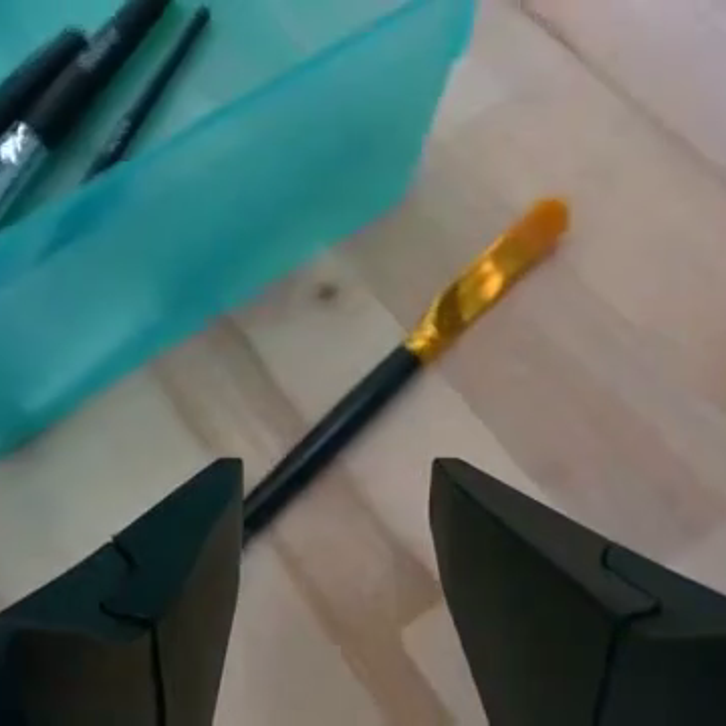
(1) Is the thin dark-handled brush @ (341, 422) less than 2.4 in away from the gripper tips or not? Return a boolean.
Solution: True
